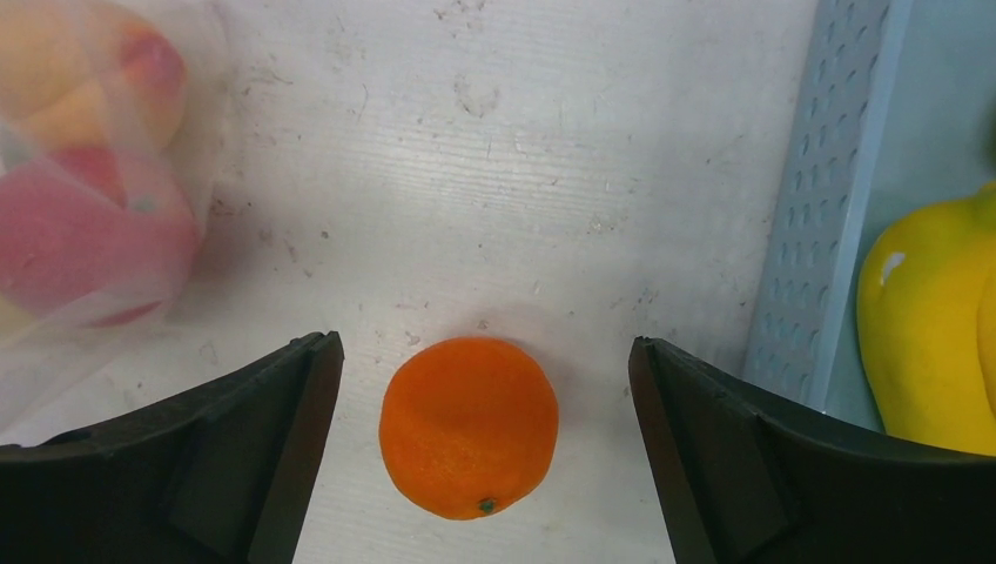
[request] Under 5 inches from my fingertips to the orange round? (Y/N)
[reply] Y
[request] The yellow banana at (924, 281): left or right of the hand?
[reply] right
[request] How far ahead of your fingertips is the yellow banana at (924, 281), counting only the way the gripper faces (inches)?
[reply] 1.4 inches
